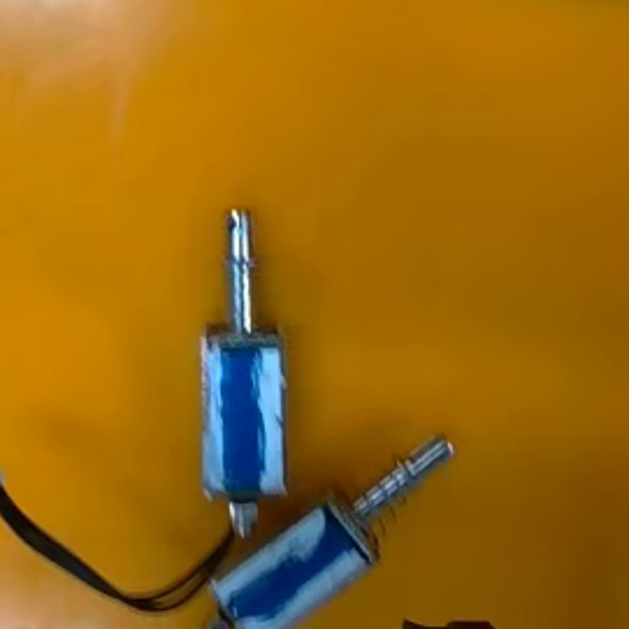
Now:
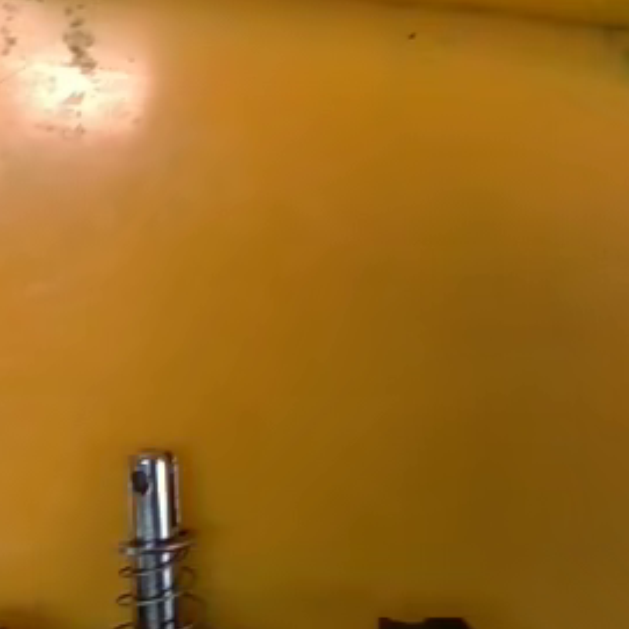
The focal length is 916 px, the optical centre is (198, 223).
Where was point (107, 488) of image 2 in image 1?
[210, 231]
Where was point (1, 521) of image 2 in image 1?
[145, 249]
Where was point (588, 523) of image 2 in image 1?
[498, 261]
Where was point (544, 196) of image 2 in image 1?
[485, 60]
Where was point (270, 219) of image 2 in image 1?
[315, 70]
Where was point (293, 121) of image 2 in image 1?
[332, 9]
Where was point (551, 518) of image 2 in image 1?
[476, 257]
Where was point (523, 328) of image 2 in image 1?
[467, 142]
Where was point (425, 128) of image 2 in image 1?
[414, 16]
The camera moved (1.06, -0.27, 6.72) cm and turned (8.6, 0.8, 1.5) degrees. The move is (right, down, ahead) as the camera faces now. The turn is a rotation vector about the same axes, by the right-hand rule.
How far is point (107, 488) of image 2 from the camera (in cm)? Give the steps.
Same point in image 1: (210, 231)
Lens distortion: small
Corrected for the turn = (210, 231) rotated by (-8.6, -0.8, -1.5) degrees = (199, 370)
Parallax in y = 370 - 488 = -118 px
Pixels from centre = 370 - 223 = 147 px
Depth = (focal length * move down - pixels from centre * move ahead) / parallax = (916 * (-0.27) - 147 * 6.72) / (-118) = (-247.32 - 987.84) / (-118) = -1235.16 / (-118) = 10.5 cm
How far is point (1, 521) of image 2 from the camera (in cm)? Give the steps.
Same point in image 1: (145, 249)
Lens distortion: small
Corrected for the turn = (145, 249) rotated by (-8.6, -0.8, -1.5) degrees = (134, 390)
Parallax in x = 134 - 1 = 133 px
Pixels from centre = 134 - 198 = -64 px
Depth = (focal length * move right - pixels from centre * move ahead) / parallax = (916 * 1.06 - (-64) * 6.72) / 133 = (970.96 - (-430.08)) / 133 = 1401.04 / 133 = 10.5 cm
